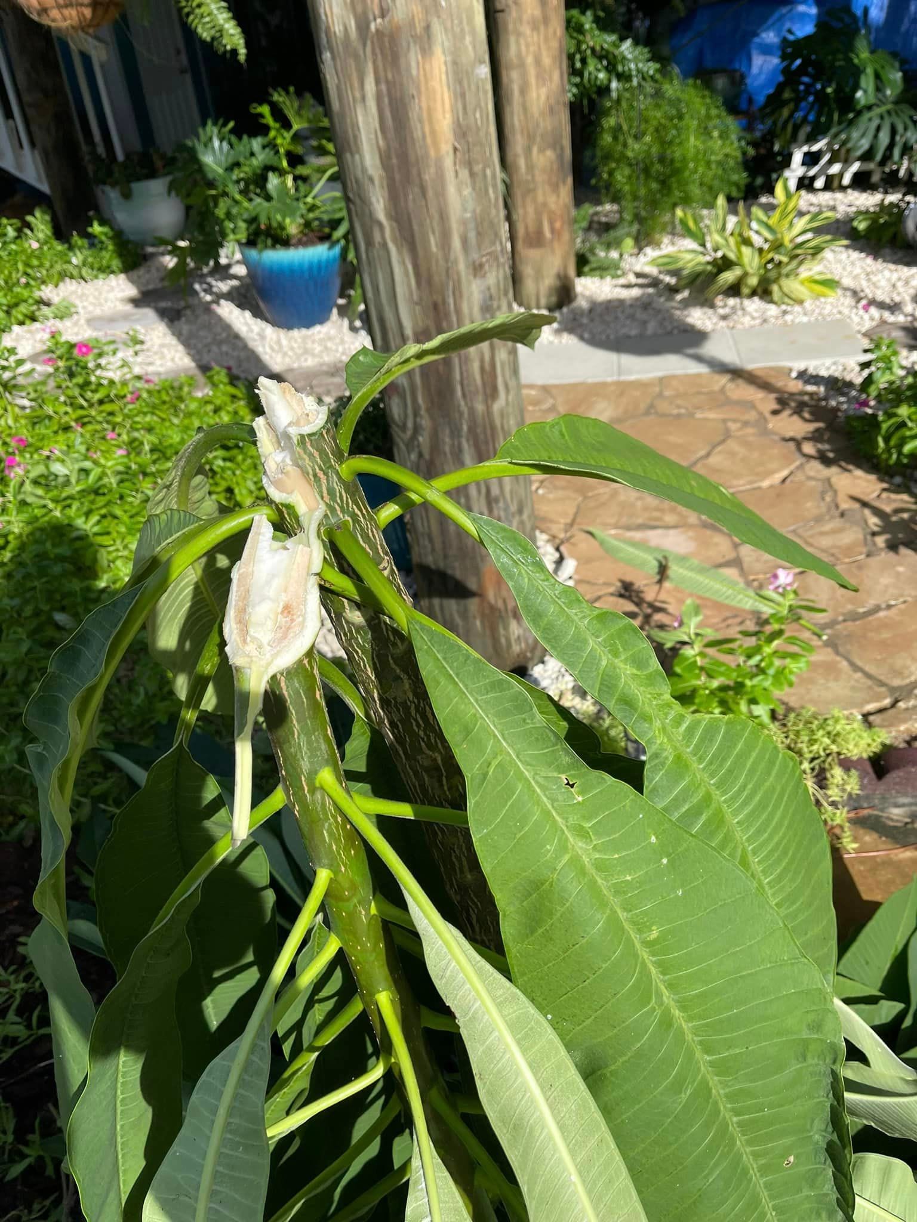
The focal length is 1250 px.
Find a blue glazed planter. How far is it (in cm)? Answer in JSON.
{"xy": [295, 283], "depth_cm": 438.7}
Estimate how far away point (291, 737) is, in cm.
124.5
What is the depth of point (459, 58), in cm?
194.1
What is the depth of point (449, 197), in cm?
202.0
